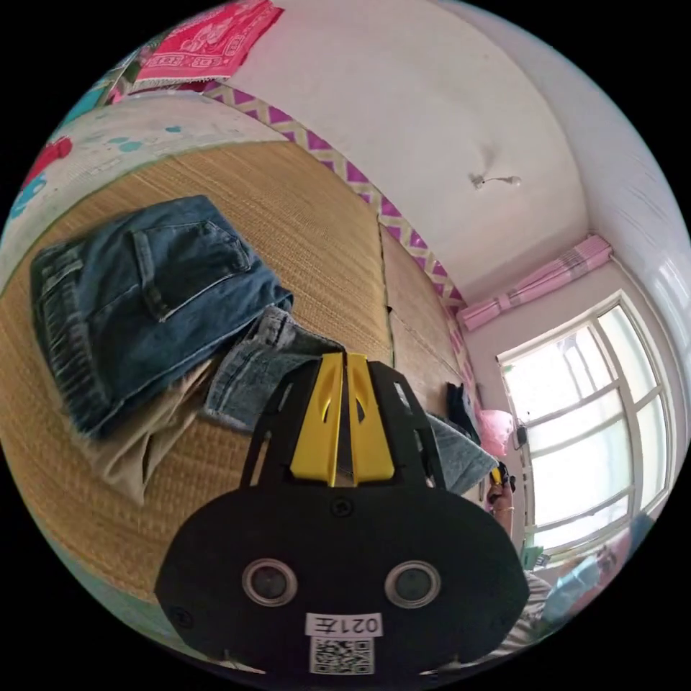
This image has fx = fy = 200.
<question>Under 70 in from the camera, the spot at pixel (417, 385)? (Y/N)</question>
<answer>Y.</answer>
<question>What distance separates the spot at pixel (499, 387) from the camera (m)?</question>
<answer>1.894 m.</answer>
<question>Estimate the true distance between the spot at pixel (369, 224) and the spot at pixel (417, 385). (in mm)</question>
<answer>1220 mm.</answer>
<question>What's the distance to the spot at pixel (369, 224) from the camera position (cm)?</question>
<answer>134.7 cm.</answer>
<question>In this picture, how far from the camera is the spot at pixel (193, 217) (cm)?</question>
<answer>25.6 cm.</answer>
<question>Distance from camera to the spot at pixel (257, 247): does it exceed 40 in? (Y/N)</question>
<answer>N.</answer>
